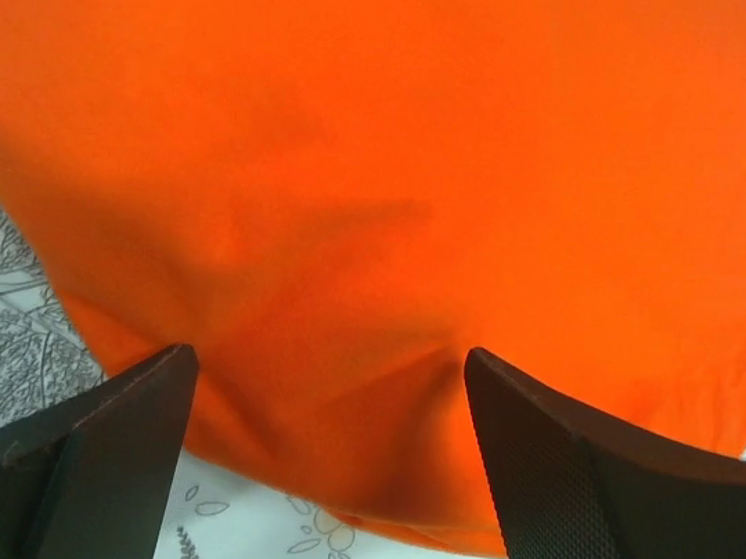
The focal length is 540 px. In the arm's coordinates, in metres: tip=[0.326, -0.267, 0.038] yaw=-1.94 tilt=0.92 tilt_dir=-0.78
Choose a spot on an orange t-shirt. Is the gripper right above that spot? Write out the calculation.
Orange t-shirt: at (335, 172)
Going straight down, the gripper lands at: (324, 357)
Offset right in the picture ~ 0.004 m
Offset up in the picture ~ 0.050 m
Picture right, in the arm's axes = (cos(yaw), sin(yaw)) = (cos(-1.94), sin(-1.94)) = (-0.361, -0.933)
Picture up, in the arm's axes = (-sin(yaw), cos(yaw)) = (0.933, -0.361)
Move = offset right * picture right + offset up * picture up = 0.004 * (-0.361, -0.933) + 0.050 * (0.933, -0.361) = (0.045, -0.022) m
Goal = tip + move = (0.326, -0.267) + (0.045, -0.022) = (0.371, -0.289) m
Length of the move = sqrt(0.045**2 + (-0.022)**2) = 0.050 m
Lined up (within 0.02 m)? 0.050 >= 0.02, so no
